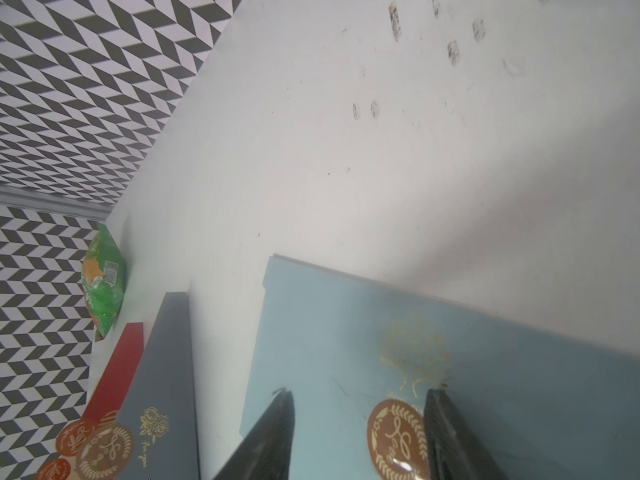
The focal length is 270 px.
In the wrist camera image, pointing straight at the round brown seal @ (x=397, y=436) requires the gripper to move down.
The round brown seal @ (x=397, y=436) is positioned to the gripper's right.
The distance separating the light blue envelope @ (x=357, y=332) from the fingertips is three centimetres.
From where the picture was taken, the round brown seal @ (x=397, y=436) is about ten centimetres away.
